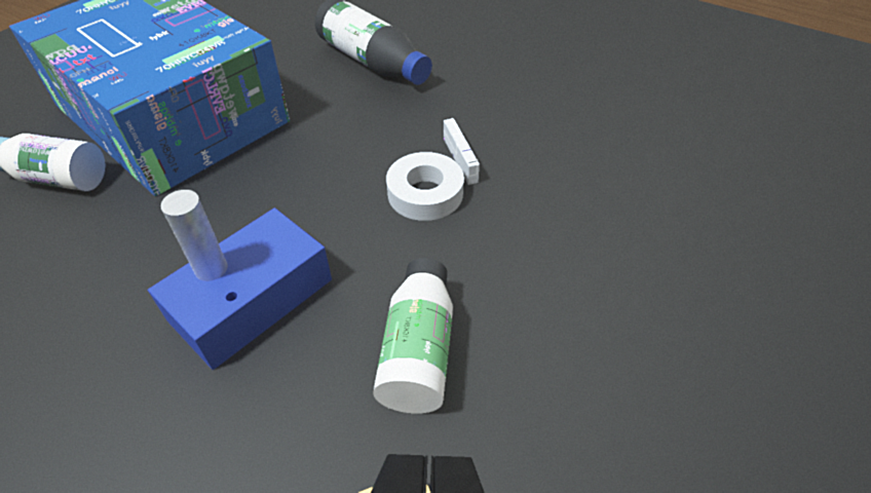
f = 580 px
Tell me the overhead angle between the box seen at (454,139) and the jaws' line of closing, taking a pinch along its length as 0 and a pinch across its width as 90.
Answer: 70°
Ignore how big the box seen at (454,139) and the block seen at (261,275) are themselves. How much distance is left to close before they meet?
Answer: 15.1 centimetres
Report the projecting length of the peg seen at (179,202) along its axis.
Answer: 6.5 centimetres
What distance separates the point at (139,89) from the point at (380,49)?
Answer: 23.5 centimetres
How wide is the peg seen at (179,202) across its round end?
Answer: 2.2 centimetres
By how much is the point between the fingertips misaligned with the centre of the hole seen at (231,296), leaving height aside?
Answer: 22.8 centimetres
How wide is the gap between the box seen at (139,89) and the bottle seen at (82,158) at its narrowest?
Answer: 0.9 centimetres
